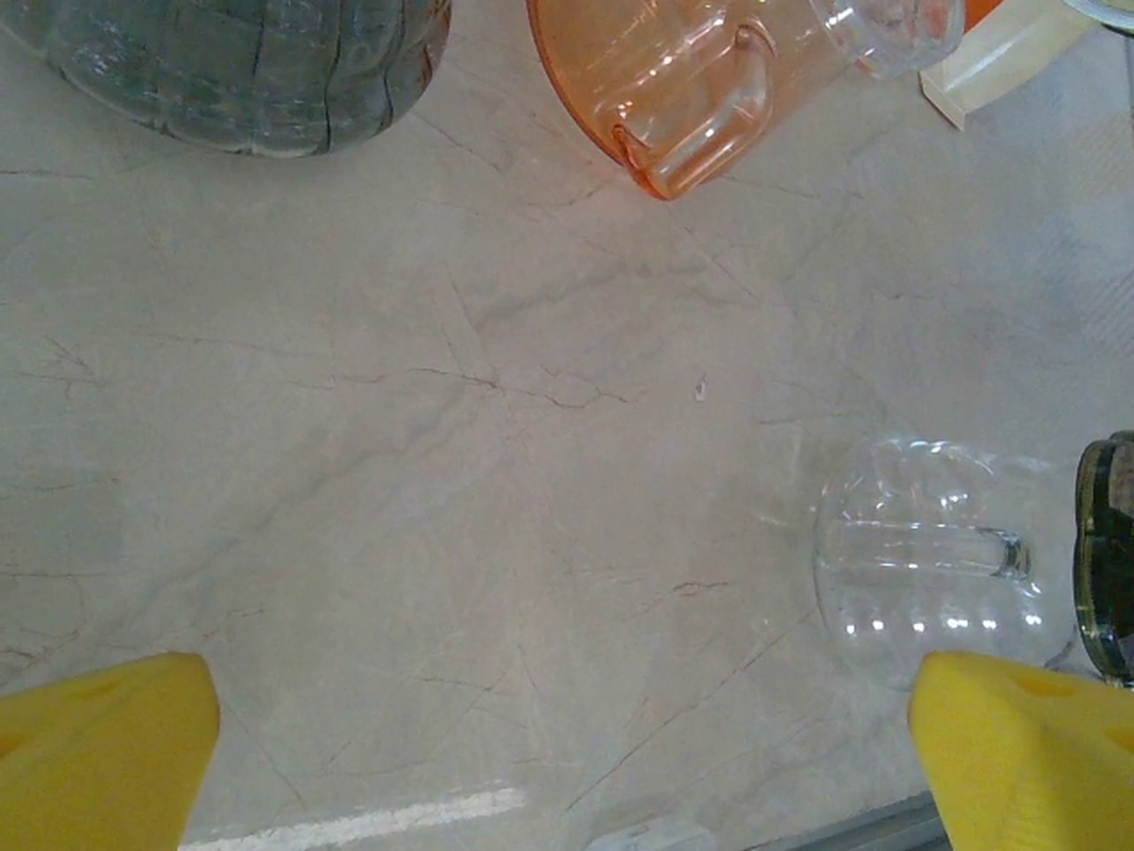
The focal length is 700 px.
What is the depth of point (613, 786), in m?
0.214
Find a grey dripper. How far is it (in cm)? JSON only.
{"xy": [231, 62], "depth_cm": 13.7}
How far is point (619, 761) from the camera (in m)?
0.216
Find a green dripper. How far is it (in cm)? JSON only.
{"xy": [1110, 552], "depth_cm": 20.5}
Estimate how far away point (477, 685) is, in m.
0.190
